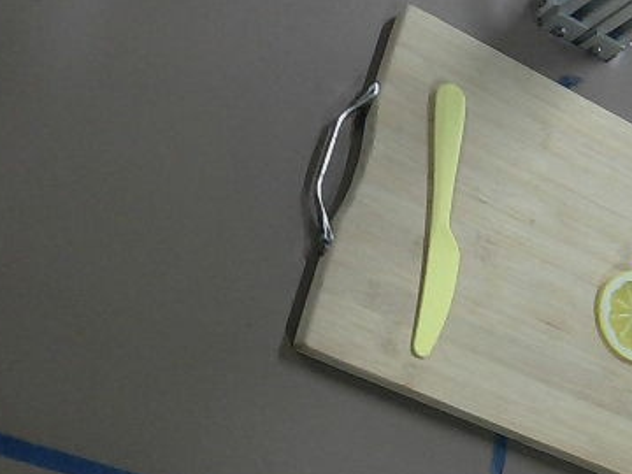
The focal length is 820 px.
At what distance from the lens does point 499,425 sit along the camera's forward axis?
48.7 cm

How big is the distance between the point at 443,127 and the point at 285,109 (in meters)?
0.10

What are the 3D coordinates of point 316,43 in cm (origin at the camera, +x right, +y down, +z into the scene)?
(0.1, -12.4, 51.8)

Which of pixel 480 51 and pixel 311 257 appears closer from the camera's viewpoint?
pixel 311 257

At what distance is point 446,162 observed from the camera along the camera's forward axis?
512 millimetres

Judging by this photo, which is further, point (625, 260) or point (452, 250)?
point (625, 260)

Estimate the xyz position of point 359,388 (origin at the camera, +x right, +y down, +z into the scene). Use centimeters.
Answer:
(2.5, 8.8, 47.5)

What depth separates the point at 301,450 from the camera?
453mm

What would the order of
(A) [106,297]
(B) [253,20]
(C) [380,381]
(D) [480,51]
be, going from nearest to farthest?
(A) [106,297], (C) [380,381], (B) [253,20], (D) [480,51]

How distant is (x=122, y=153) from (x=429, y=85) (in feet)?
0.66

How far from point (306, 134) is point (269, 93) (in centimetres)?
3.3

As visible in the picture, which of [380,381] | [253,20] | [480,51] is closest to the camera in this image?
[380,381]

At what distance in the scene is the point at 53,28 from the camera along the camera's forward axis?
0.46 metres

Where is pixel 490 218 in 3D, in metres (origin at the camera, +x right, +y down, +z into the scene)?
(0.110, -0.012, 0.517)

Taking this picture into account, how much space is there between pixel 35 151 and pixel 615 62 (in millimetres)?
417

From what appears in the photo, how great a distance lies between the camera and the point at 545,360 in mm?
508

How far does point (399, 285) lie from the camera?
1.580 ft

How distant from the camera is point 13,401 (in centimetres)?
40.5

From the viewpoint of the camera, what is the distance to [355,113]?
513mm

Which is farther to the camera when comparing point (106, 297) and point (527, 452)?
point (527, 452)

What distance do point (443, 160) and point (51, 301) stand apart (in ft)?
0.81

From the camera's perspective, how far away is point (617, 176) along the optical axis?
22.27 inches

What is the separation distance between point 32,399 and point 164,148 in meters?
0.15
